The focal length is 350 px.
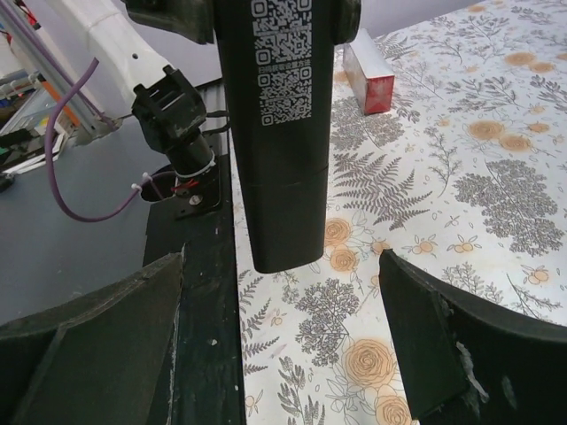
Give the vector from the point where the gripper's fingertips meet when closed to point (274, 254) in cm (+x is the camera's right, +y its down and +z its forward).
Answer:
(-0.4, 0.0, 2.8)

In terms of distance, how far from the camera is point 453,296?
96 millimetres

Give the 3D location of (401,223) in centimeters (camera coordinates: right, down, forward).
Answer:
(12.5, 0.8, 36.9)

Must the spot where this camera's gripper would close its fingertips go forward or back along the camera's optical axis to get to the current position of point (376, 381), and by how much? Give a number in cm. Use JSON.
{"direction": "forward", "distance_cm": 12.3}

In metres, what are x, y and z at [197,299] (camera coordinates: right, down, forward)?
(-0.094, 0.090, 0.377)

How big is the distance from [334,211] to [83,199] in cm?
43.5

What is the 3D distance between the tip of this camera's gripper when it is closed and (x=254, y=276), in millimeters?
231

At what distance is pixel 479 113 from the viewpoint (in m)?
0.45

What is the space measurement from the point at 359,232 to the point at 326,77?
0.891 ft

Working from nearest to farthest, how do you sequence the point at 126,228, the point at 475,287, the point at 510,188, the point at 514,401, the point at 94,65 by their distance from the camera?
the point at 514,401, the point at 475,287, the point at 510,188, the point at 94,65, the point at 126,228

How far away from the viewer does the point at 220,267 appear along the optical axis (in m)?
0.40

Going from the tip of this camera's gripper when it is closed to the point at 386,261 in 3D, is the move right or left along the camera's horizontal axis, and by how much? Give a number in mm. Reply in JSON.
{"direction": "right", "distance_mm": 43}

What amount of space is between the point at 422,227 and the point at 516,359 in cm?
31.4

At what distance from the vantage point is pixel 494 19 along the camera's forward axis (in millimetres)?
617

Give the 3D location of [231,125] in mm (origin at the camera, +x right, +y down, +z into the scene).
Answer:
(-19, -34, 130)

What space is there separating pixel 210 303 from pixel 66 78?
58.0 centimetres

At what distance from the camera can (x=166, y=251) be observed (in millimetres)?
440

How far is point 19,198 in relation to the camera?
65.1cm

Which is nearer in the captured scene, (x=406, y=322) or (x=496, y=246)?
(x=406, y=322)

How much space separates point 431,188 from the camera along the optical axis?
0.39 meters

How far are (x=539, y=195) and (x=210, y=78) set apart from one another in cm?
63.8

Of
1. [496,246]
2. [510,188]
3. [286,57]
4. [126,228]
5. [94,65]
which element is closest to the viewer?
[286,57]

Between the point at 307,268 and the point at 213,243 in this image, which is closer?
the point at 307,268

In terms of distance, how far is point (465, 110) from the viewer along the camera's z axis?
46.6cm

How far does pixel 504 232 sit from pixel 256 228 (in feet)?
0.91

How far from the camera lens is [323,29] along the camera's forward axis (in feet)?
0.36

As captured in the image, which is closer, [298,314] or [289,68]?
[289,68]
